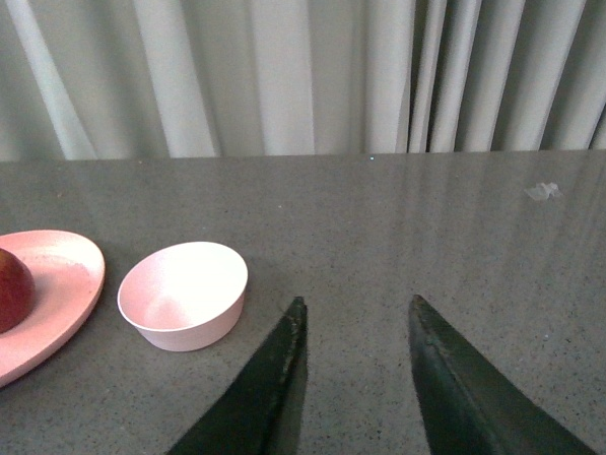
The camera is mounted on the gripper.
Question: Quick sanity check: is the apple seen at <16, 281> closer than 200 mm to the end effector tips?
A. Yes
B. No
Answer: B.

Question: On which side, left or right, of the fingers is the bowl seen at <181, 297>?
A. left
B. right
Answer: A.

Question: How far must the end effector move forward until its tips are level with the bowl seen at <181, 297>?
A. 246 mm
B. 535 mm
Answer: A.

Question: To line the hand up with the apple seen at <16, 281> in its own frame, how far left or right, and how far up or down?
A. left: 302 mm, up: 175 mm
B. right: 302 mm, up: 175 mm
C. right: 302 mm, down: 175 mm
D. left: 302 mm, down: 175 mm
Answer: D.

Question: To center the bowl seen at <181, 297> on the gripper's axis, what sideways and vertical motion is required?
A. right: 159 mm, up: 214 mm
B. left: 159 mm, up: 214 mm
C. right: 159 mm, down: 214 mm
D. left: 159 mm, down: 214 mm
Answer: D.

